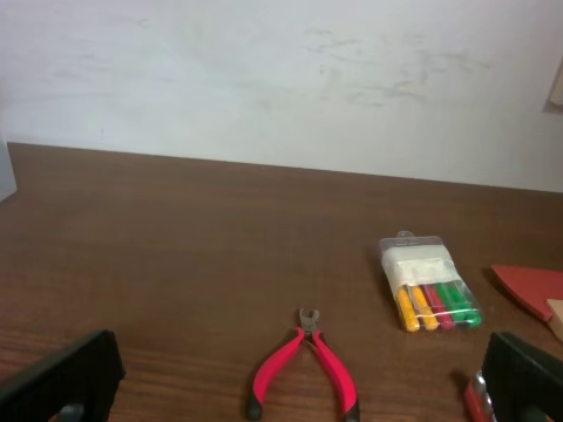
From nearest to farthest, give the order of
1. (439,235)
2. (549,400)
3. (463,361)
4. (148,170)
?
1. (549,400)
2. (463,361)
3. (439,235)
4. (148,170)

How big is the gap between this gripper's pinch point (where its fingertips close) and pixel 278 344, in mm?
228

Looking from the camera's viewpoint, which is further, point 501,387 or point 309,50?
point 309,50

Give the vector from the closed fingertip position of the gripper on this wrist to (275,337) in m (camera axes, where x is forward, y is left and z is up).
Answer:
(0.222, 0.009, -0.070)

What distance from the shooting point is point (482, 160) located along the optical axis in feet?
1.982

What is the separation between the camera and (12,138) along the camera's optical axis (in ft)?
2.163

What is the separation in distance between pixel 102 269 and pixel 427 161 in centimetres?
49.6

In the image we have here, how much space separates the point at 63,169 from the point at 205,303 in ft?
1.213

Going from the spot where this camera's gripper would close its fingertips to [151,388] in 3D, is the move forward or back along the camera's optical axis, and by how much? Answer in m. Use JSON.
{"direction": "forward", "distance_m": 0.176}

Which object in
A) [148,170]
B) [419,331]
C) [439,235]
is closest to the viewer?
[419,331]

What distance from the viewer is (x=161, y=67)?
1.901ft

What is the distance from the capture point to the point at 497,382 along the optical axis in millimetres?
86

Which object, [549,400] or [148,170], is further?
[148,170]

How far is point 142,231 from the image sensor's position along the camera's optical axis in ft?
1.460

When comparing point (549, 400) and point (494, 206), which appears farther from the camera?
point (494, 206)

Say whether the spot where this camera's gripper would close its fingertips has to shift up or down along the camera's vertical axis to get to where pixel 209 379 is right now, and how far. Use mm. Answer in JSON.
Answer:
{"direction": "down", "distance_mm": 88}

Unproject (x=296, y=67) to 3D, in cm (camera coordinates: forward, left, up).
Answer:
(56.3, -2.2, 21.3)

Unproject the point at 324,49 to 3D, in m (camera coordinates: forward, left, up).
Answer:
(0.548, -0.063, 0.234)

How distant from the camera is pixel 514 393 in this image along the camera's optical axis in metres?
0.080

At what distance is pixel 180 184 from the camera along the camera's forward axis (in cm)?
55.4

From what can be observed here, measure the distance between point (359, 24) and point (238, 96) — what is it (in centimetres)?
20.5

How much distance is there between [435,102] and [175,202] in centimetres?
40.9

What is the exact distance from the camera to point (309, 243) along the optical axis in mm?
441

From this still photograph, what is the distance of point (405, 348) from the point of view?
0.311m

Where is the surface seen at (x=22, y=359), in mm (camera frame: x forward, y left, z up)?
(288, 191, -110)

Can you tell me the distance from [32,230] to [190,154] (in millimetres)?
271

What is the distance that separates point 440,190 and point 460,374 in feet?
1.176
